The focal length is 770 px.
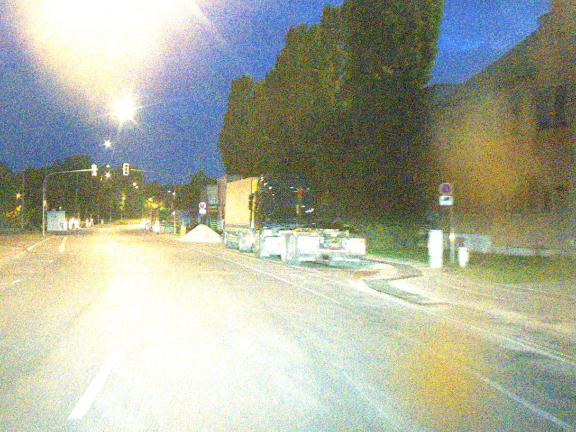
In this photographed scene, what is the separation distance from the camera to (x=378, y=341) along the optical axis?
412 inches

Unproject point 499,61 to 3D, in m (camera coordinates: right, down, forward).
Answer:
(10.21, -7.13, 37.75)

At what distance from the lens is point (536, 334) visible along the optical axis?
1135 centimetres

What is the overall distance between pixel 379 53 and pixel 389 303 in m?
25.9

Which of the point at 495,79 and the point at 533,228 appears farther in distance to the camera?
the point at 495,79

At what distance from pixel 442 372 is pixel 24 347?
5292 millimetres

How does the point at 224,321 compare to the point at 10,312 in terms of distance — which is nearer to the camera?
the point at 224,321

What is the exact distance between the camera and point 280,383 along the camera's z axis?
24.3ft

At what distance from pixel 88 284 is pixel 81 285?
0.19m

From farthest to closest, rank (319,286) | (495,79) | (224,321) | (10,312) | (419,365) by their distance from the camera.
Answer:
(495,79)
(319,286)
(10,312)
(224,321)
(419,365)

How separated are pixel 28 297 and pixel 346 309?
304 inches

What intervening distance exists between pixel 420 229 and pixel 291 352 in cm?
3006

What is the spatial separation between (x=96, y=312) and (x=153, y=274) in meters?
10.3

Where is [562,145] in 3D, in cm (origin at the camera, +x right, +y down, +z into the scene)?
(994, -243, 2842)

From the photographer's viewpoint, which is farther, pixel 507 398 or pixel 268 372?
pixel 268 372

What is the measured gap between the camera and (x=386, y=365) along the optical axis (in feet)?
28.2

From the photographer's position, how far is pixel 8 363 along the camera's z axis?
8.71m

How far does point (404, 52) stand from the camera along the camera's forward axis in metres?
39.8

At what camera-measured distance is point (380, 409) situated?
6542 millimetres

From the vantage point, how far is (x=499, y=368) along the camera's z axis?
880 centimetres

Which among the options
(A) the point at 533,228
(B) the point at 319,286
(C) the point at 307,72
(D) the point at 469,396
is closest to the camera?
(D) the point at 469,396

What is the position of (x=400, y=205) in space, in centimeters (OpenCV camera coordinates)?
(526, -48, 3632)

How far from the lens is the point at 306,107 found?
48.4m
